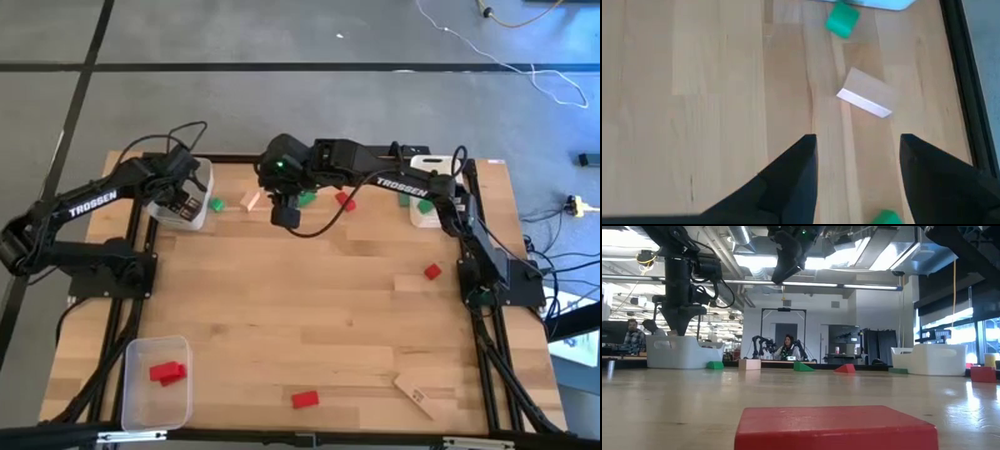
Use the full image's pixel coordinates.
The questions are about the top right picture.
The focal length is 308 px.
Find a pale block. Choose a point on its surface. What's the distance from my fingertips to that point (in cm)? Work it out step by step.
Where the fingertips would meet: at (863, 149), depth ≈ 10.9 cm
Pale block: at (864, 92), depth ≈ 33.3 cm
Forward = object depth - fingertip depth = 33.3 - 10.9 = 22.4 cm
Right of the fingertips ≈ 2.2 cm
Down from the fingertips ≈ -2.3 cm
Straight-line distance = √(forward² + right² + down²) = √(22.4² + 2.2² + (-2.3)²) = 22.6 cm
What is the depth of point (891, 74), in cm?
37.9
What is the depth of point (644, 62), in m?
0.32
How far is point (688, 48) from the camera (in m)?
0.33
